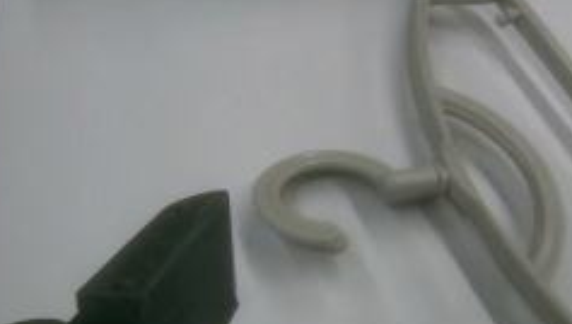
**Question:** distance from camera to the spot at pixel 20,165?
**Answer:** Around 25.4 centimeters.

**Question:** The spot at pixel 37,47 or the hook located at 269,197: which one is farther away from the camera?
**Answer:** The spot at pixel 37,47.

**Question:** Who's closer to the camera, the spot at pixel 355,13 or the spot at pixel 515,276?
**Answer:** The spot at pixel 515,276.

